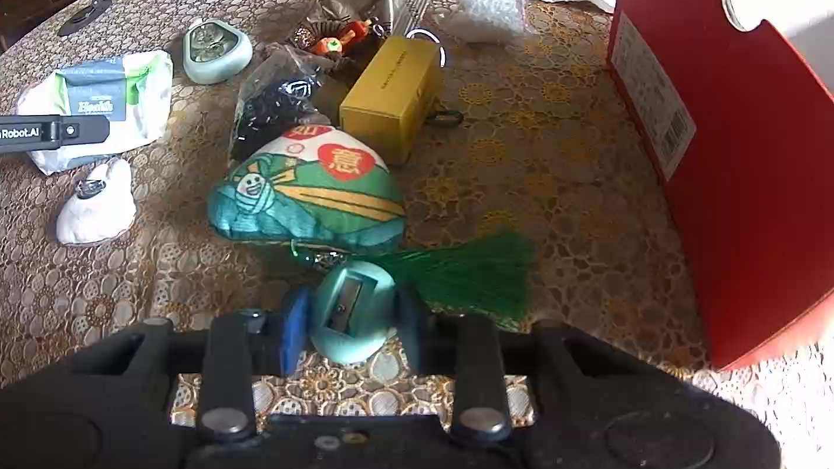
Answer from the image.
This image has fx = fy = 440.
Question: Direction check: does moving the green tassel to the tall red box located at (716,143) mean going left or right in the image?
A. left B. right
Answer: B.

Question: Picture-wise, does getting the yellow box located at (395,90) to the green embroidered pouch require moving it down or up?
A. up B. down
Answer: B.

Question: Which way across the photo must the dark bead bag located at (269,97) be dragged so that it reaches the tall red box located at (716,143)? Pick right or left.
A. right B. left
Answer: A.

